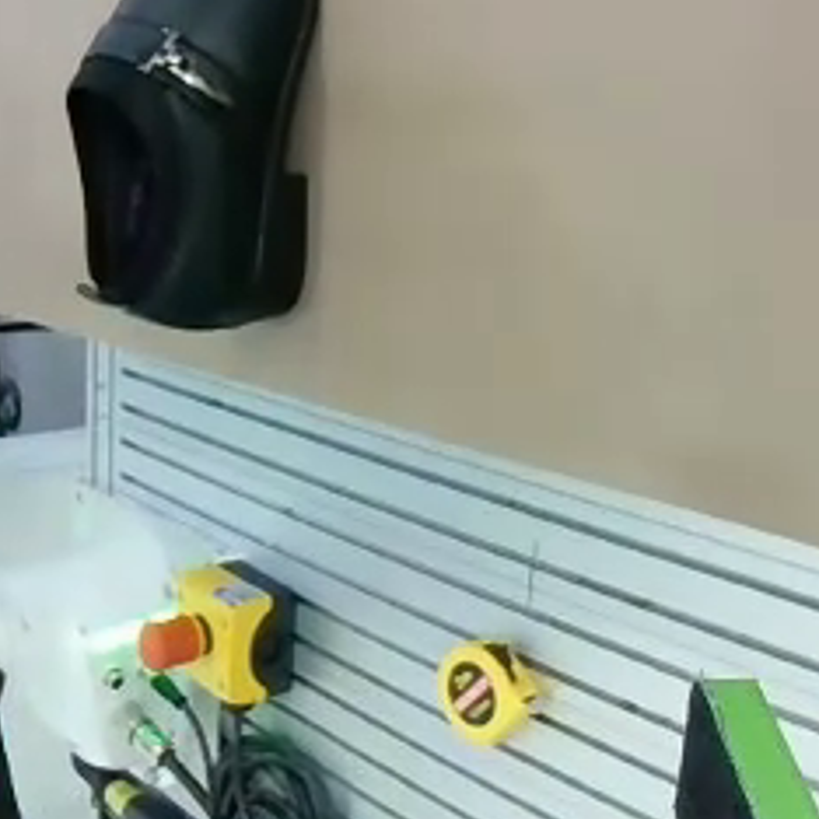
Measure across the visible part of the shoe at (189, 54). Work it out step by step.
Real size ≈ 10.0 cm
Edge pixels: (91, 50), (304, 60)
Size in pixels = √((304 − 91)² + (60 − 50)²) = 213 px
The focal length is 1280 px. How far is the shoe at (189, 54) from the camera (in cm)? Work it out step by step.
Depth = focal length × real size / size in pixels = 1280 × 10.0 / 213 = 60.1 cm
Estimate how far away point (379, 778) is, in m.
0.83
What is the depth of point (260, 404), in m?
0.90
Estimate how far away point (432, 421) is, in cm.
55.9
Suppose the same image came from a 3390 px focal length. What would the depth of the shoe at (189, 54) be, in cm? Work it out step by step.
Depth = focal length × real size / size in pixels = 3390 × 10.0 / 213 = 159.2 cm
